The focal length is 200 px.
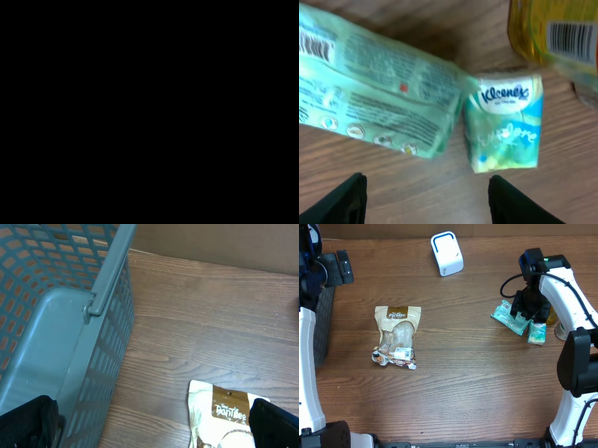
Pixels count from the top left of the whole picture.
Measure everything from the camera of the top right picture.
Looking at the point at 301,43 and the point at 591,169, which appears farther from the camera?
the point at 591,169

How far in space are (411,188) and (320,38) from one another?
0.495 ft

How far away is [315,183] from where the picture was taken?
7.03 inches

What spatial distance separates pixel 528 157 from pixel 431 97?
8.2 cm

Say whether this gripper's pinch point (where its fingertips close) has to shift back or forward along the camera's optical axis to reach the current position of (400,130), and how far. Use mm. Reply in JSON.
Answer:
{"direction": "forward", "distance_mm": 40}

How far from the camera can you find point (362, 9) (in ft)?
0.408

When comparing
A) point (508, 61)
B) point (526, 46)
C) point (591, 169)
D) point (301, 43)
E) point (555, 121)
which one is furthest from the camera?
point (591, 169)

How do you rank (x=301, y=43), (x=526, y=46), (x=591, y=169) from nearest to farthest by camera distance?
(x=301, y=43), (x=526, y=46), (x=591, y=169)

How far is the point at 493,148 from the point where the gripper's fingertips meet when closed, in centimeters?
6.4

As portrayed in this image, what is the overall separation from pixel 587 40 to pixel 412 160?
0.493ft

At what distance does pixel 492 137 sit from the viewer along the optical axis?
0.142m

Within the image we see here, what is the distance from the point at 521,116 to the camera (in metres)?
0.138

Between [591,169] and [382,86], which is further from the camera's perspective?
[591,169]

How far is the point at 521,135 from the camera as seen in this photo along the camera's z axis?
143 mm

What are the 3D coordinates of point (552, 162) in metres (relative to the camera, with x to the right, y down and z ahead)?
(0.101, 0.049, 0.204)

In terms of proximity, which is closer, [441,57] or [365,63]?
[365,63]

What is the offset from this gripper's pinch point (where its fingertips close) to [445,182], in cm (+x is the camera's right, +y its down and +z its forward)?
(0.4, 3.5, 10.5)

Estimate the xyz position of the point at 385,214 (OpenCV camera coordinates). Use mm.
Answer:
(-67, 109, 208)

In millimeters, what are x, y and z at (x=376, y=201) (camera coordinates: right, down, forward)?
(-73, 91, 199)

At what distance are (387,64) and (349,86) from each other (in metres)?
0.027

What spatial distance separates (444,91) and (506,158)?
0.218 ft

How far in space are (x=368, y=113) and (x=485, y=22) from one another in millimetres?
99

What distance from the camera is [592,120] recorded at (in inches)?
7.42

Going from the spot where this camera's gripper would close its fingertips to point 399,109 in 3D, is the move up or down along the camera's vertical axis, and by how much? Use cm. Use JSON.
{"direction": "up", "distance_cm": 3.6}

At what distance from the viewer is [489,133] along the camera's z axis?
0.463 ft

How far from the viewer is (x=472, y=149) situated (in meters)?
0.150

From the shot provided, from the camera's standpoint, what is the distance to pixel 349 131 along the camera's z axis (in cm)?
13.1
